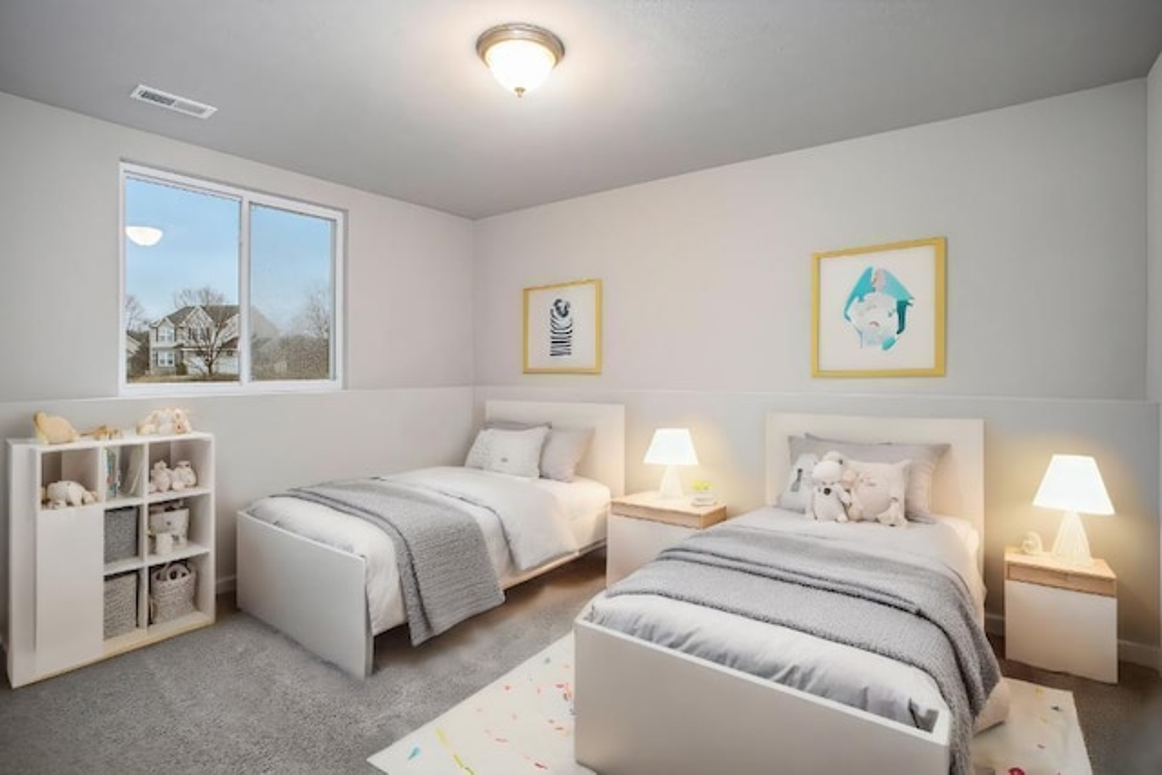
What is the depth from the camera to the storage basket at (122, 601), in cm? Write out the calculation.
Edges: (121, 574), (121, 635)
True size across the line of sight ≈ 27.6 cm
Size in the image = 635 − 574 = 61 px
Focal length ≈ 610 px
Depth = focal length × true size / size in the image = 610 × 27.6 / 61 = 276.0 cm
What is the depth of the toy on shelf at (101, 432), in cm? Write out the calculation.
Edges: (80, 434), (122, 431)
True size across the line of sight ≈ 19.4 cm
Size in the image = √((122 − 80)² + (434 − 431)²) = 42 px
Depth = focal length × true size / size in the image = 610 × 19.4 / 42 = 281.8 cm
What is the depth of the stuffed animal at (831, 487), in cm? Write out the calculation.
Edges: (831, 451), (827, 521)
True size across the line of sight ≈ 31.8 cm
Size in the image = √((831 − 827)² + (521 − 451)²) = 70 px
Depth = focal length × true size / size in the image = 610 × 31.8 / 70 = 277.1 cm
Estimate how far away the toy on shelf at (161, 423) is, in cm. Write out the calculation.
Edges: (136, 427), (192, 423)
True size across the line of sight ≈ 27.1 cm
Size in the image = √((192 − 136)² + (427 − 423)²) = 56 px
Depth = focal length × true size / size in the image = 610 × 27.1 / 56 = 295.2 cm
